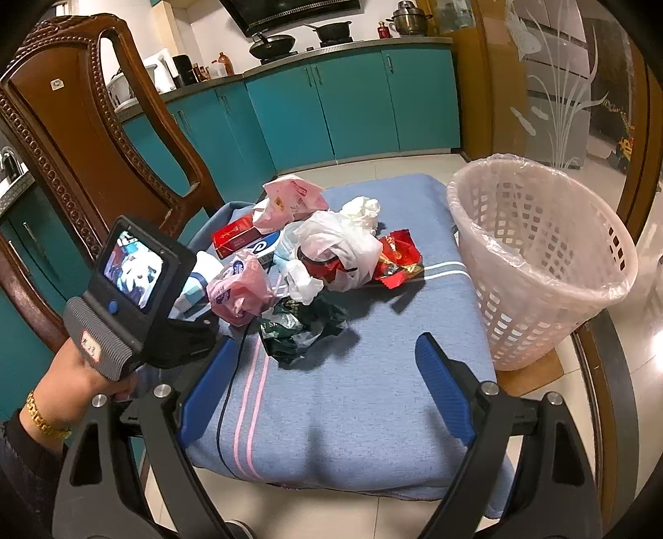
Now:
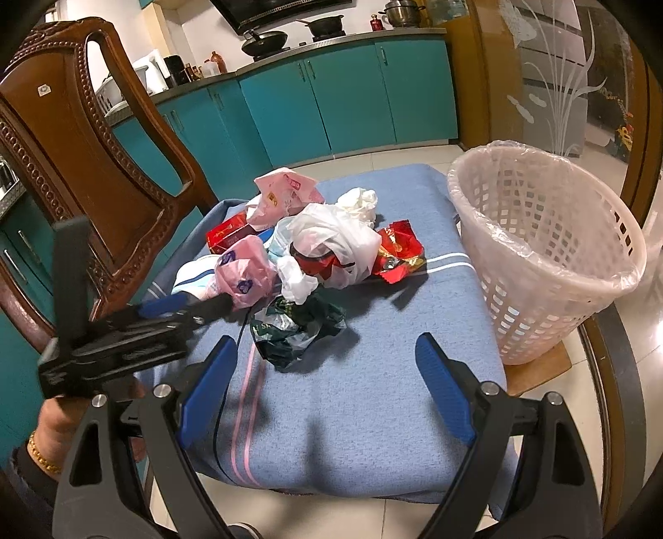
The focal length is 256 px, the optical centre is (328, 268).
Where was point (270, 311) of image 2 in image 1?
[277, 310]
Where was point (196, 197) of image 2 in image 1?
[203, 198]
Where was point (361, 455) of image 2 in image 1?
[359, 447]
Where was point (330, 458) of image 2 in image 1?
[331, 449]
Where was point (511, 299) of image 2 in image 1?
[505, 307]
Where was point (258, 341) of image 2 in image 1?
[265, 338]
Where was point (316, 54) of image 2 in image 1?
[323, 59]
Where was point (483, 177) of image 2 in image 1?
[482, 189]
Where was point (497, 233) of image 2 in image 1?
[491, 244]
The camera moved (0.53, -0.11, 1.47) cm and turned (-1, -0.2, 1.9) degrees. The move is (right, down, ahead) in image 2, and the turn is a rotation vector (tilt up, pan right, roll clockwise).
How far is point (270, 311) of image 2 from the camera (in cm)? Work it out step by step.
Same point in image 1: (277, 310)
Lens distortion: small
With the camera's turn undone = (277, 310) rotated by (1, 0.2, -1.9) degrees = (279, 307)
Shift in x = 279 - 270 = 9 px, too small to triangulate
Depth ≈ 19.7 cm
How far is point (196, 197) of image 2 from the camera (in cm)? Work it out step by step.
Same point in image 1: (203, 198)
Lens distortion: too large to triangulate
Depth ≈ 40.4 cm
